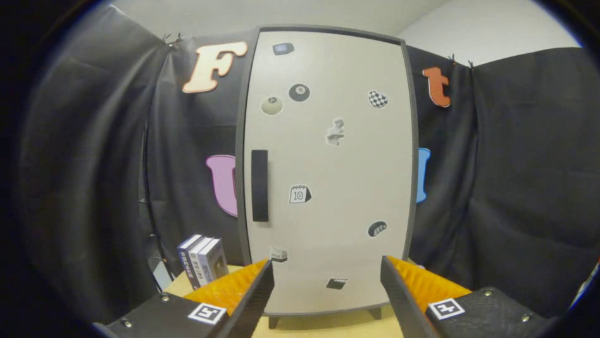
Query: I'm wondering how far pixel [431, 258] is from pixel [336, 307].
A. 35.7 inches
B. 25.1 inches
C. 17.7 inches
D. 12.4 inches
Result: A.
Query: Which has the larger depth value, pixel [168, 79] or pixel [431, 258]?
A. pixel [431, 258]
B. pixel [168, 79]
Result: A.
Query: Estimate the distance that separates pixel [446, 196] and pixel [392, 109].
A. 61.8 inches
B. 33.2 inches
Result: B.
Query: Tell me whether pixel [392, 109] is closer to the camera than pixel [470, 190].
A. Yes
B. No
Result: A.
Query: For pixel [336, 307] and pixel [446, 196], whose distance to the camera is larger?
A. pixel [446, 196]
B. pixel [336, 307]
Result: A.
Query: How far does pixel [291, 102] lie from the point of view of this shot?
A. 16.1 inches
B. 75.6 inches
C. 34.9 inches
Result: A.
